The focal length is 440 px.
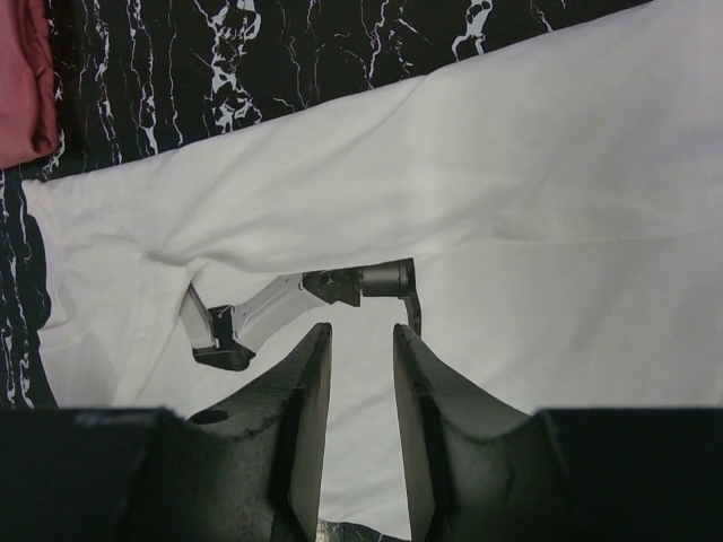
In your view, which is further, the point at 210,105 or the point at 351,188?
the point at 210,105

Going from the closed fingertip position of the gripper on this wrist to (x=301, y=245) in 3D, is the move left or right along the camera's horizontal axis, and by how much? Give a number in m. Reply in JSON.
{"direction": "left", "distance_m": 0.050}

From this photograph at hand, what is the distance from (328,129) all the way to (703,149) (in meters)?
0.235

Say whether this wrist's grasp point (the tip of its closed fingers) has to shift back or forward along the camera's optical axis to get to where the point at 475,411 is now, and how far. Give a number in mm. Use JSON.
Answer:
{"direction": "back", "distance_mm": 73}

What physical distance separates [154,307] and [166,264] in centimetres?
5.3

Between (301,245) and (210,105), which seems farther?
(210,105)

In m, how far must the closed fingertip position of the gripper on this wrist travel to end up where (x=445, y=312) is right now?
0.174

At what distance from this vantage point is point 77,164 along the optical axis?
48.3 cm

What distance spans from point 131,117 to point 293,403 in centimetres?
45.5

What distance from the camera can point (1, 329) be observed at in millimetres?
598

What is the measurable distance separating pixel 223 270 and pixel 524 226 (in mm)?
261

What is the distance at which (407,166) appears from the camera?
30.8 centimetres

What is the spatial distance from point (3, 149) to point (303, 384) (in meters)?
0.584

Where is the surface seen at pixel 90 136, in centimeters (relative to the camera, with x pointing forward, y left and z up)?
(46.7, 29.4, 14.9)

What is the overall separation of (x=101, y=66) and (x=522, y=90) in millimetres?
419

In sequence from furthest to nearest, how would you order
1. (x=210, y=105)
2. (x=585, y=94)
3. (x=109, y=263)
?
(x=109, y=263) → (x=210, y=105) → (x=585, y=94)

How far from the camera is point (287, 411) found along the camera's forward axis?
0.078 meters

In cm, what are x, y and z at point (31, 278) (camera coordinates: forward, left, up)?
(55.0, 42.1, -0.3)

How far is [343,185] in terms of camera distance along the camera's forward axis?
1.091ft

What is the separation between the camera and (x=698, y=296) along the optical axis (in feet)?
0.811

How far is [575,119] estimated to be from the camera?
265mm

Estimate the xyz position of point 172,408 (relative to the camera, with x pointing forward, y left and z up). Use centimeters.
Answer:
(45.9, 20.2, -13.8)

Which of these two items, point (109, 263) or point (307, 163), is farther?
point (109, 263)

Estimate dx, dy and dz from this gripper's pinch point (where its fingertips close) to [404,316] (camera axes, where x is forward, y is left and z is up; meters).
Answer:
(0.179, -0.031, -0.011)

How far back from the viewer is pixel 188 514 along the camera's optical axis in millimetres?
40

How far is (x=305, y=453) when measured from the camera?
8.7 cm

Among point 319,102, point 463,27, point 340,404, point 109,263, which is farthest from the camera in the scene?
point 109,263
